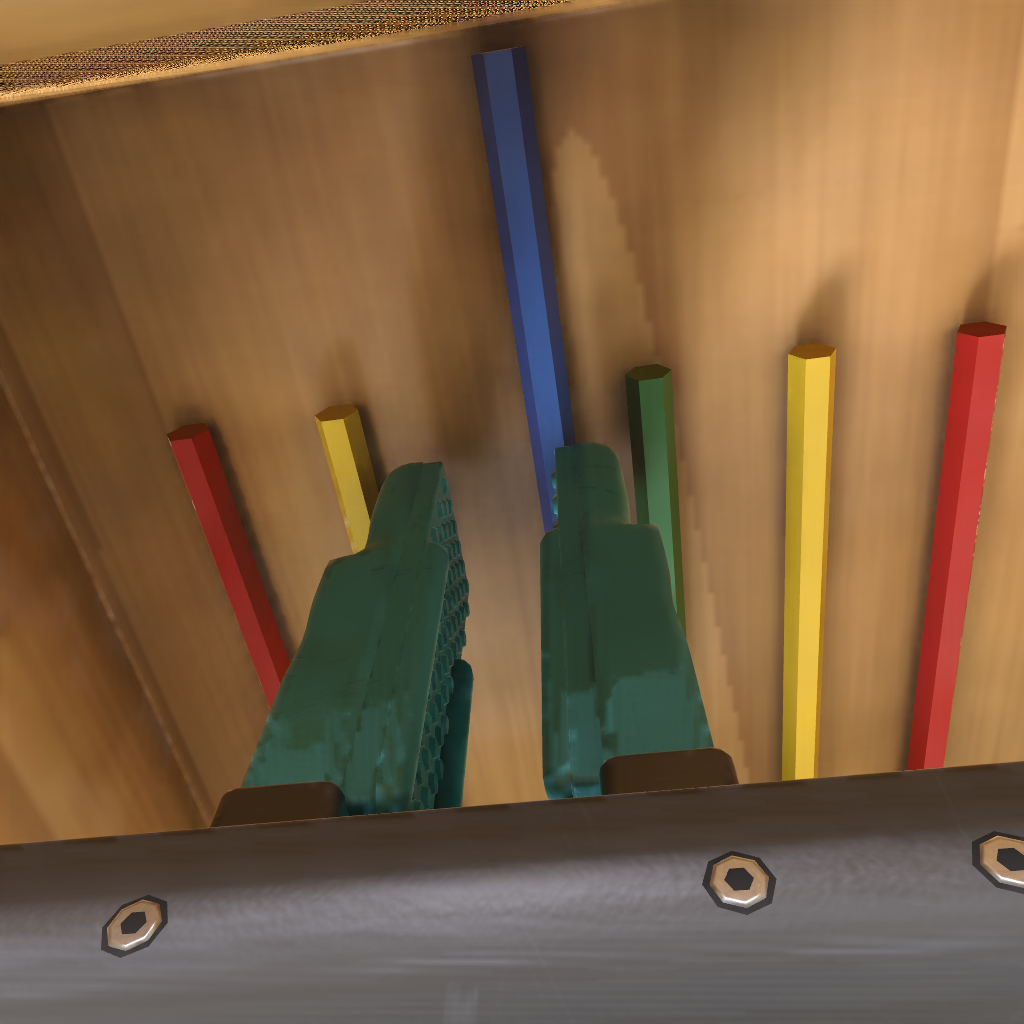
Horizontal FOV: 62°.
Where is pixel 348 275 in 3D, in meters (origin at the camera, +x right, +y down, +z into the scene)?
(-0.028, -0.040, 0.144)

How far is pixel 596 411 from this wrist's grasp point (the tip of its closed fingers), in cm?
2.6

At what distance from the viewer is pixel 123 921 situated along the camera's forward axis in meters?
0.06

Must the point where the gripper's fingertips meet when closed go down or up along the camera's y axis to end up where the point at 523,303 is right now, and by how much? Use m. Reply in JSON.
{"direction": "up", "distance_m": 0.036}

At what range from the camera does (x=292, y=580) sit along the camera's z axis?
17.6 cm

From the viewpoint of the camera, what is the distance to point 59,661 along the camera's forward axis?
0.16 metres

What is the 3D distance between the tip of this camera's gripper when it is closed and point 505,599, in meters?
0.03

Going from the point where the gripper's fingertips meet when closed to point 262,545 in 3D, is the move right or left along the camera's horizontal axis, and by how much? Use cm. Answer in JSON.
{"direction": "left", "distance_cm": 5.0}

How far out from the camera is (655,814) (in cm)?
6.4

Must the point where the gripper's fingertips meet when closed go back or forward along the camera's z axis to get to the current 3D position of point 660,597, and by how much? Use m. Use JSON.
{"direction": "back", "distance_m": 0.050}

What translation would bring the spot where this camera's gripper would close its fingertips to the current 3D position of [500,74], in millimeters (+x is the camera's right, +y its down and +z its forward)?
(-1, -65, -31)

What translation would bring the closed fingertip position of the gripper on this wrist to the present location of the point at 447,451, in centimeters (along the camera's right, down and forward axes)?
(-1.2, -1.3, 0.7)

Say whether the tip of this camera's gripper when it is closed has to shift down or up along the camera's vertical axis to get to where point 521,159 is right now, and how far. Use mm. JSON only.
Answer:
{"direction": "up", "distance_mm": 55}

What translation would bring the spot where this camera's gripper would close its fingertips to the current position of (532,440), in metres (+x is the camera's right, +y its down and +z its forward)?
(0.004, -0.015, 0.001)

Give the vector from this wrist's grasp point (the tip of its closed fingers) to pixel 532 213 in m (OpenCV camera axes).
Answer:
(0.004, -0.048, -0.022)

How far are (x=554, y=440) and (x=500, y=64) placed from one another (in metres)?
0.06

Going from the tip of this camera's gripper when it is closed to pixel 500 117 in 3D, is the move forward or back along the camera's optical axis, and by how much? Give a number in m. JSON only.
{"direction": "back", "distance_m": 0.028}

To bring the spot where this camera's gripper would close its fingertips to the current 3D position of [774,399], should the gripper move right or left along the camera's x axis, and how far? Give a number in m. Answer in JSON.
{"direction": "right", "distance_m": 0.048}
